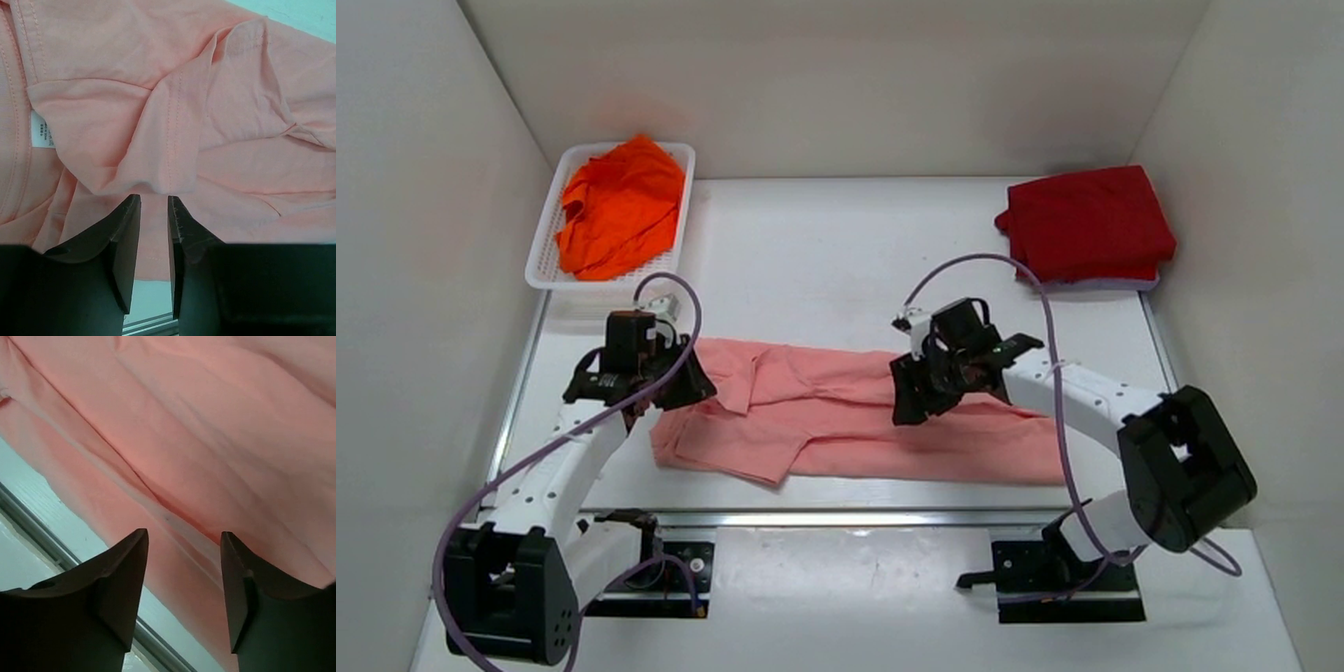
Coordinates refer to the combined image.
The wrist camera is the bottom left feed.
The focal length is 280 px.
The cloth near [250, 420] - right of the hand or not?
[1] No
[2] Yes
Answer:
2
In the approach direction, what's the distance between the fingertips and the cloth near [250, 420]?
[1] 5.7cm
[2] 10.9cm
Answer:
1
